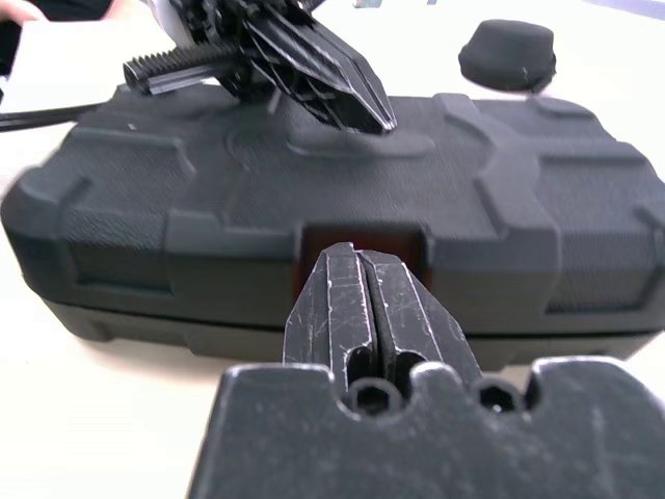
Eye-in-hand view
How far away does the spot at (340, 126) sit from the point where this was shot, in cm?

16.7

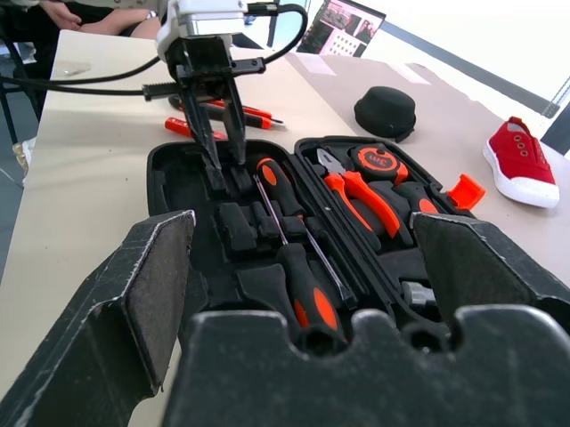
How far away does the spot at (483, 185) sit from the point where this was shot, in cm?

46.8

